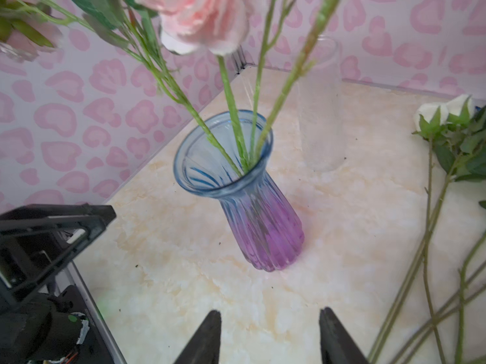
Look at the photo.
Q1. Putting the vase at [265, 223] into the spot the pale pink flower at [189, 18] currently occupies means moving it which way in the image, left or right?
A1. left

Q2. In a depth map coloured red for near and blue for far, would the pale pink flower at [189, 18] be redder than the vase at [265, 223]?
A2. yes

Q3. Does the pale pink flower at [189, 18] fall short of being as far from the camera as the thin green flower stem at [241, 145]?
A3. yes

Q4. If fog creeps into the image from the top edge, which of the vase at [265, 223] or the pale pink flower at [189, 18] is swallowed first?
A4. the pale pink flower

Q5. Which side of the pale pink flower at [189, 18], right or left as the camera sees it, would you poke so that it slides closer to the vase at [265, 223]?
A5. left

